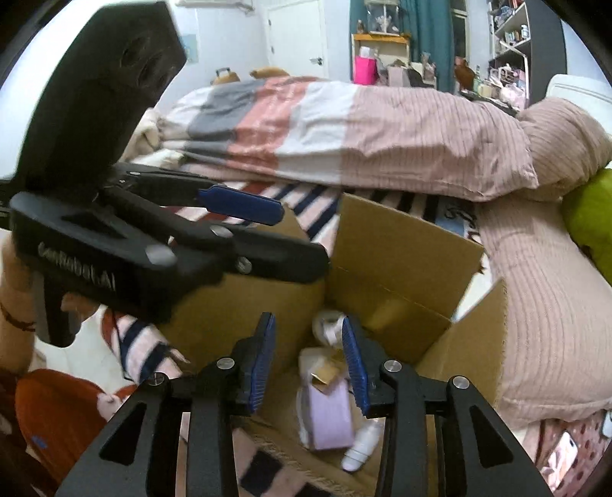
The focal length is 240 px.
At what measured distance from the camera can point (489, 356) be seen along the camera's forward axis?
9.2cm

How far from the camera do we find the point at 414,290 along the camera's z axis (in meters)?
0.187

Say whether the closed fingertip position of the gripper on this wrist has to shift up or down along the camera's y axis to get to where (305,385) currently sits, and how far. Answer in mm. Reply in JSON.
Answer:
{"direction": "down", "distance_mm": 96}

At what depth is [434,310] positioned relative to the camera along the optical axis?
180 millimetres

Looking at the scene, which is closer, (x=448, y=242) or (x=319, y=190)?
(x=448, y=242)

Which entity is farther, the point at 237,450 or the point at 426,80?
the point at 426,80

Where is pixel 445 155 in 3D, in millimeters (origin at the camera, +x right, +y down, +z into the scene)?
(270, -204, 363)

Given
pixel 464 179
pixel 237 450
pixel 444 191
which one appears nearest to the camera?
pixel 237 450

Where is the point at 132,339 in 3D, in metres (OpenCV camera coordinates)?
(-0.272, 0.123, 0.282)

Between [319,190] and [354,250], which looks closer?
[354,250]

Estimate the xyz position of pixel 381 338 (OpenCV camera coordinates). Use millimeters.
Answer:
(84, 86, 242)

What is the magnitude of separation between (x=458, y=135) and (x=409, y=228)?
0.349 metres

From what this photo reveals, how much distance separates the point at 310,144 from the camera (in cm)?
49.4

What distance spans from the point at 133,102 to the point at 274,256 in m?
0.121

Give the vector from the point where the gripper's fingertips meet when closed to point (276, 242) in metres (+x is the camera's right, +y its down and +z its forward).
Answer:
(-0.012, -0.043, -0.042)

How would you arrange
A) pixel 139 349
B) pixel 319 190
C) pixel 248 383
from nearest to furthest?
1. pixel 248 383
2. pixel 139 349
3. pixel 319 190

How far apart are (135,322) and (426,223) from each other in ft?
1.358

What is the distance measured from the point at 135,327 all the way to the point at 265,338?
0.334 m

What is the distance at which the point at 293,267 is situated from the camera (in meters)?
0.092

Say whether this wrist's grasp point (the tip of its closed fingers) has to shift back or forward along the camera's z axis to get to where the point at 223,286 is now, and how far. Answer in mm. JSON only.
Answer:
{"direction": "forward", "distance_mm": 26}

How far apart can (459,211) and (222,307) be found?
0.539m

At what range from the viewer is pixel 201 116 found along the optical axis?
1.982 feet

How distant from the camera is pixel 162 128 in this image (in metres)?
0.641

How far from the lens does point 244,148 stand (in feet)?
1.840

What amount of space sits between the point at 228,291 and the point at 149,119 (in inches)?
33.39

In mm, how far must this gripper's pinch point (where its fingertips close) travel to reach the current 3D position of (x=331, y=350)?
124

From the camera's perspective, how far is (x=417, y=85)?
133.8 centimetres
